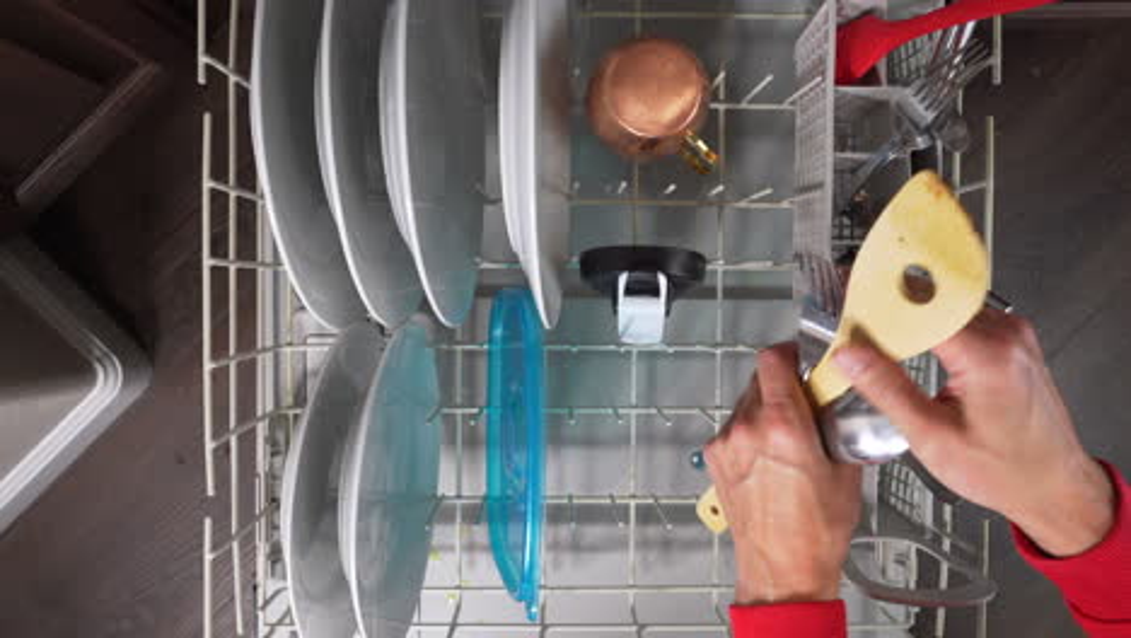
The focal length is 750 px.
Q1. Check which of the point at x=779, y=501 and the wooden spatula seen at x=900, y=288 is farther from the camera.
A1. the point at x=779, y=501

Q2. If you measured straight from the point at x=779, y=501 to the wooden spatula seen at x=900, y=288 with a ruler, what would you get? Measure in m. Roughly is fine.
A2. 0.23 m

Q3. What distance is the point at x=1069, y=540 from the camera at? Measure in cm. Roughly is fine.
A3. 64 cm

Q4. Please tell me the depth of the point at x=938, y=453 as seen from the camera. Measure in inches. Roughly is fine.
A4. 22 in

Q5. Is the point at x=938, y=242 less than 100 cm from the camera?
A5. yes

